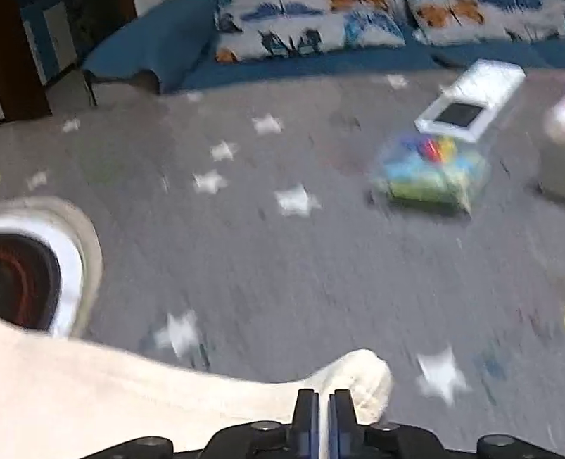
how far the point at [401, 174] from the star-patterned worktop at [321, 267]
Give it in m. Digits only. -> 0.081
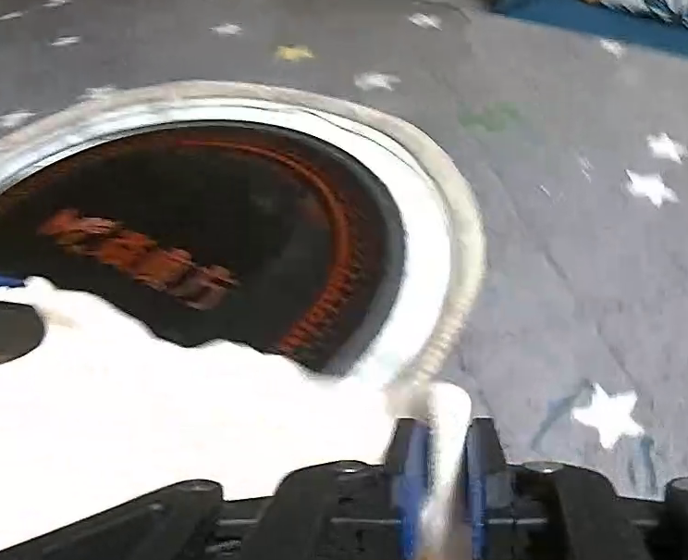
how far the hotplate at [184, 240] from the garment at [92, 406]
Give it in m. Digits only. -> 0.104
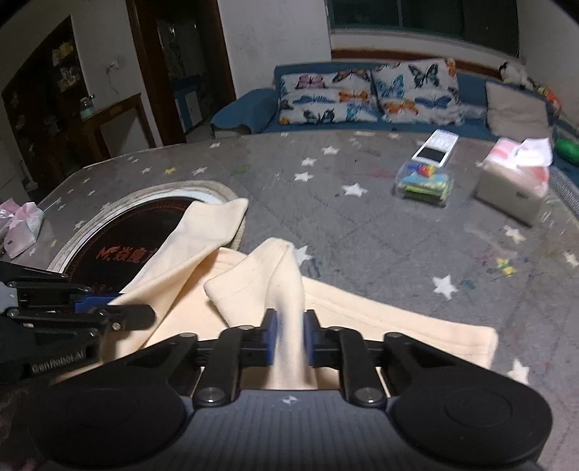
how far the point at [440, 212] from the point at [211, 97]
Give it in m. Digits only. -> 3.717
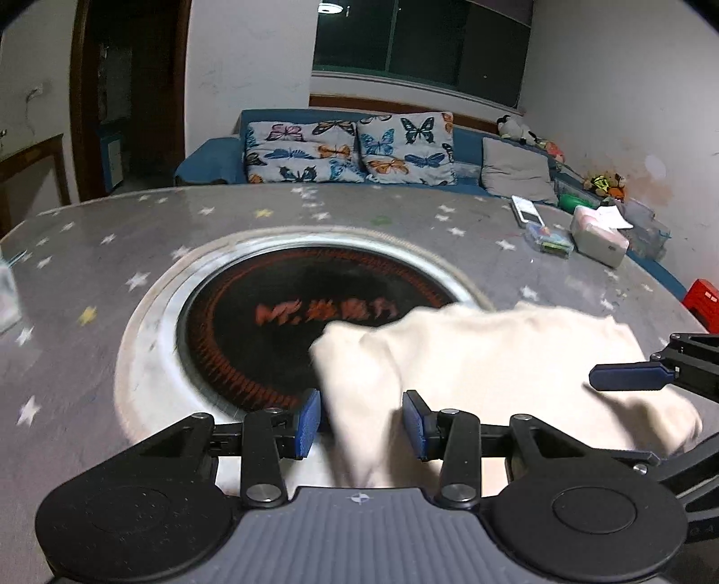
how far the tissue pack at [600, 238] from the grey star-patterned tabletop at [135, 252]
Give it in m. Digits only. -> 0.633
